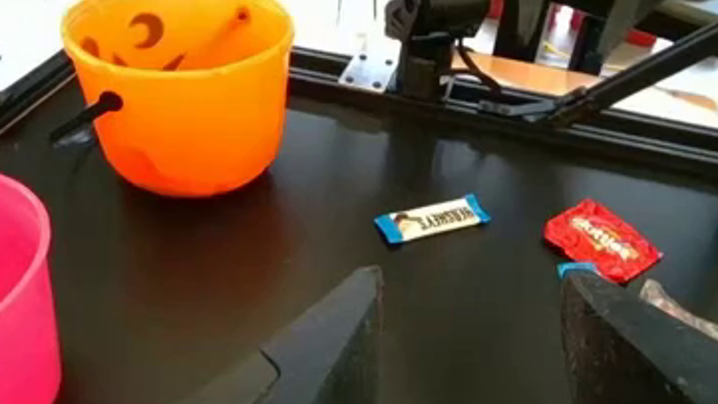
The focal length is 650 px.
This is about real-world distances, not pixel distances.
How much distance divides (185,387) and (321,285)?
0.121 meters

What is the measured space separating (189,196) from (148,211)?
38 mm

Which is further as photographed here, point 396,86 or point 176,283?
point 396,86

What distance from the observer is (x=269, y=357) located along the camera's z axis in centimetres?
7.4

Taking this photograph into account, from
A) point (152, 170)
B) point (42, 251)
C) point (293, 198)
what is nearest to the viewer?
point (42, 251)

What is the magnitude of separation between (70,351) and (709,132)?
617 mm

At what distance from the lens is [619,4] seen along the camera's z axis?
1.050ft

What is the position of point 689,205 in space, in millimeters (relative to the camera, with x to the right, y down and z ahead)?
(310, 4, 587)

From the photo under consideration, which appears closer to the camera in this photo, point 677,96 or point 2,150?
point 2,150

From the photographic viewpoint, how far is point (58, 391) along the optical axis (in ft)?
1.324

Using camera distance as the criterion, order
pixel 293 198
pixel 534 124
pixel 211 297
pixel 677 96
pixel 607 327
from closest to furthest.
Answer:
pixel 607 327 < pixel 211 297 < pixel 293 198 < pixel 534 124 < pixel 677 96

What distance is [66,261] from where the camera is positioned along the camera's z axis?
0.484 metres

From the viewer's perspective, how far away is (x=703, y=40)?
0.549 m

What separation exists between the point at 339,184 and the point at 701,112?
1.439 feet

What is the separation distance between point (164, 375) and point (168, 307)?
2.19 inches

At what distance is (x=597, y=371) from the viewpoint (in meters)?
0.086

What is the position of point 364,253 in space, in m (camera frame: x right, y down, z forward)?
(0.005, 0.041, 0.512)

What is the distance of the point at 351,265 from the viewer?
1.643 ft

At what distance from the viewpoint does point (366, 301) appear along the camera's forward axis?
0.090 meters

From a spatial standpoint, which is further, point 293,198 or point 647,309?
point 293,198

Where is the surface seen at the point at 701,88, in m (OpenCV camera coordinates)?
(0.422, -0.140, 0.767)

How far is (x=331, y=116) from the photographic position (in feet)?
2.156

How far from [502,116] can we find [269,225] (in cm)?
27.1
